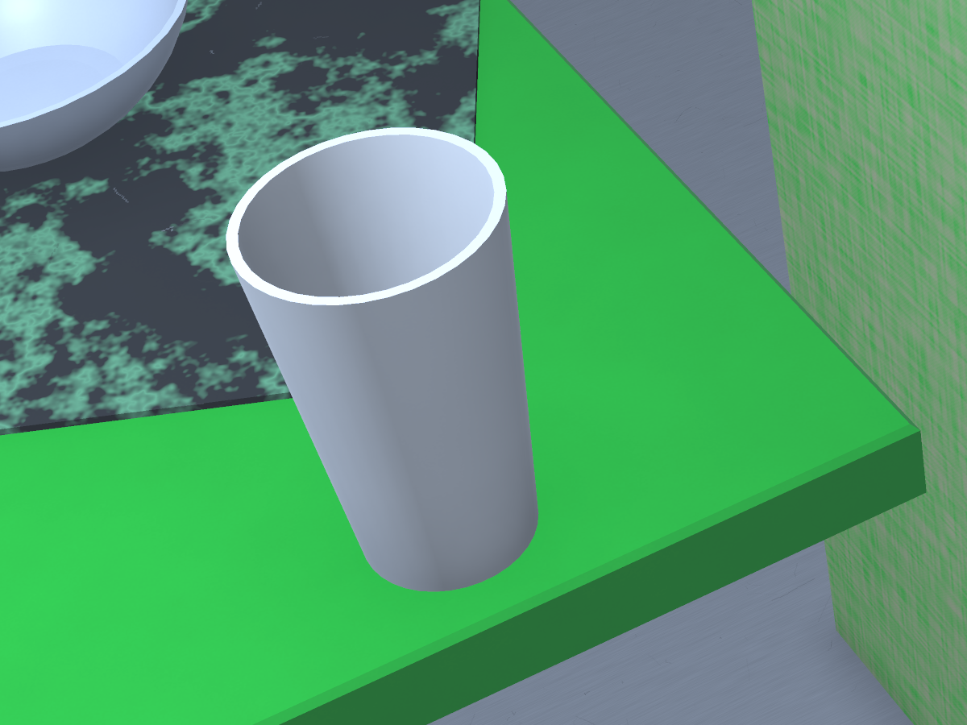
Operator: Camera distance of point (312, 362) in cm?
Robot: 60.4 centimetres.
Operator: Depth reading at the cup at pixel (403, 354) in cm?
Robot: 59.7 centimetres.
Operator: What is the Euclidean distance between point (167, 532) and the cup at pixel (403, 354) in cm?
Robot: 13.3 centimetres.
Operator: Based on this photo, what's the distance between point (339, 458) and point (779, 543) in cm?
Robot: 12.9 centimetres.
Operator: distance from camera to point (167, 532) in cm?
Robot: 69.9 centimetres.
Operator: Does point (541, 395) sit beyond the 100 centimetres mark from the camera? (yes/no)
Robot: No.
